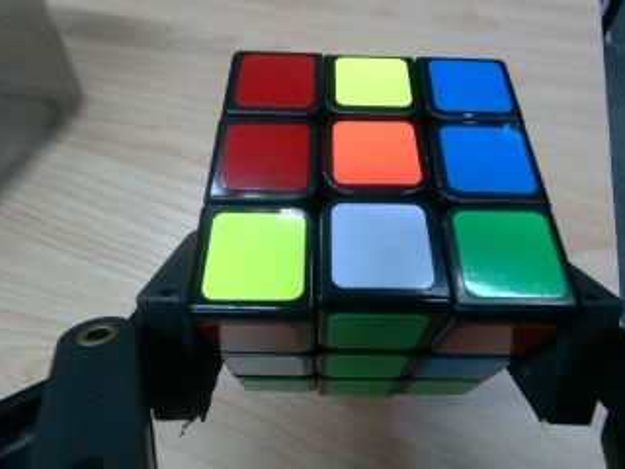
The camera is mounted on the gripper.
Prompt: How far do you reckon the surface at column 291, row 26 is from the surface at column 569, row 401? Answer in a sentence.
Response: Going straight from the surface at column 291, row 26 to the surface at column 569, row 401 covers 28.3 centimetres.

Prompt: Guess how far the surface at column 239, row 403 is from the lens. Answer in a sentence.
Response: The camera depth at the surface at column 239, row 403 is 14.2 centimetres.

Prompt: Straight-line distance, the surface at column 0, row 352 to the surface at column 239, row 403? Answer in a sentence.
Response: The surface at column 0, row 352 and the surface at column 239, row 403 are 9.4 centimetres apart.

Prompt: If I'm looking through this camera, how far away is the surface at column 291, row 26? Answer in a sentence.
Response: The camera sees the surface at column 291, row 26 at a depth of 28.8 centimetres.

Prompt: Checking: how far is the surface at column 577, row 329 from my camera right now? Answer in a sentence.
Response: The surface at column 577, row 329 sits 6.3 centimetres from the camera.

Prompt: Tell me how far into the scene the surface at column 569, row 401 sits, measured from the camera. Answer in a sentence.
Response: From the lens, the surface at column 569, row 401 is about 6.8 centimetres away.

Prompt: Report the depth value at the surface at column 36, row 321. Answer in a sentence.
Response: In camera coordinates, the surface at column 36, row 321 has a depth of 16.4 centimetres.

